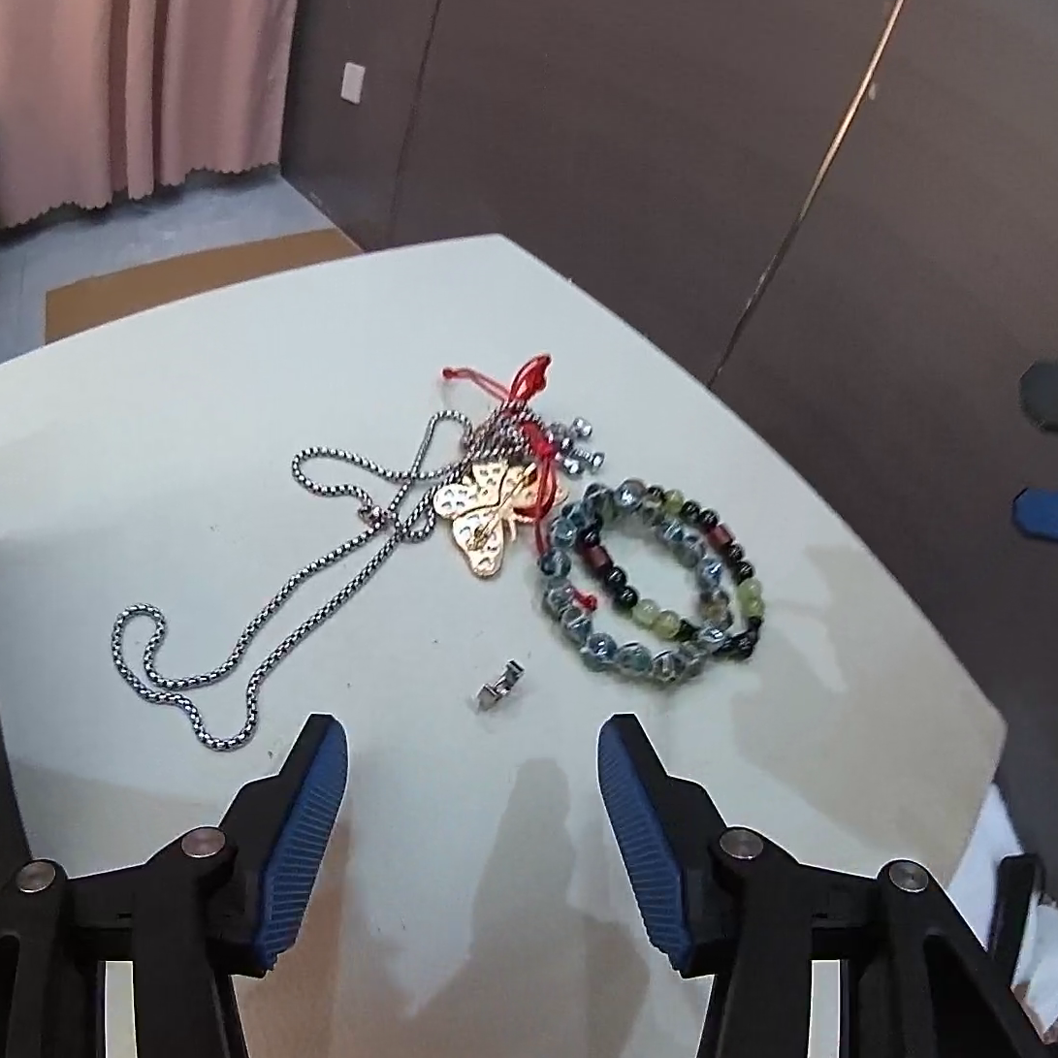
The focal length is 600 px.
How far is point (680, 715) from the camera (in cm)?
15.5
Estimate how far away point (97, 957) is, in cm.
5.5
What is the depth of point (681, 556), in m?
0.19
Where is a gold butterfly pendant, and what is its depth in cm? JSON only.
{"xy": [489, 519], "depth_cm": 17.8}
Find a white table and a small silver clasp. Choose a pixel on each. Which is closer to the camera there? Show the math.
White table: at (174, 442), depth: about 17.5 cm
Small silver clasp: at (499, 683), depth: about 14.8 cm
Compare the depths: 14.8 < 17.5
Closer to the camera: small silver clasp
